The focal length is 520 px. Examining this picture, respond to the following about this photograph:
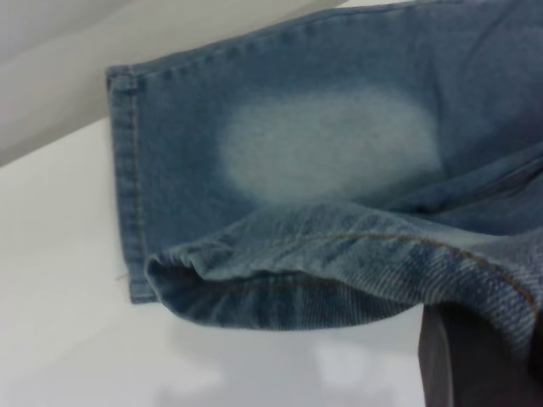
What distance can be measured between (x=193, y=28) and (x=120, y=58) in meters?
0.07

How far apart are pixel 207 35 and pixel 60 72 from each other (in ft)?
0.41

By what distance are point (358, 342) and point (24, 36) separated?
0.32 meters

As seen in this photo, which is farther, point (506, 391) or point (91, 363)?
point (91, 363)

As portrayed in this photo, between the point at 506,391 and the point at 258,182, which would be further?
the point at 258,182

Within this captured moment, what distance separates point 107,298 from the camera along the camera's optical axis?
37.1 centimetres

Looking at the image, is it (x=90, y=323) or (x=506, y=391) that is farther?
(x=90, y=323)

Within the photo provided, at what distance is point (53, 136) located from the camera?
17.25 inches

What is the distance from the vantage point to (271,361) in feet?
1.20

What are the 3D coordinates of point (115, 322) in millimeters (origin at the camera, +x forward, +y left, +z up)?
(366, 113, -79)

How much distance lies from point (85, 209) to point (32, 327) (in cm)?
9.1

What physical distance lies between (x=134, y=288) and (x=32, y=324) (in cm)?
7.7

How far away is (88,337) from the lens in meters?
0.36

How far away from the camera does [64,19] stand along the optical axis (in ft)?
1.23

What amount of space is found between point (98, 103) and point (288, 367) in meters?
0.27

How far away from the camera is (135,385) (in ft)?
1.16

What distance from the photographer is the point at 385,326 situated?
0.38 m

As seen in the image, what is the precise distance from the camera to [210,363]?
1.186 ft

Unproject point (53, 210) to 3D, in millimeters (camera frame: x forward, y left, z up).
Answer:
(389, 165, -1)

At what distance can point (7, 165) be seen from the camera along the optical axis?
0.40 metres

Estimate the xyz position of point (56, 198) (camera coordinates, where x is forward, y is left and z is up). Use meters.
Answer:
(0.392, 0.165, 0.008)
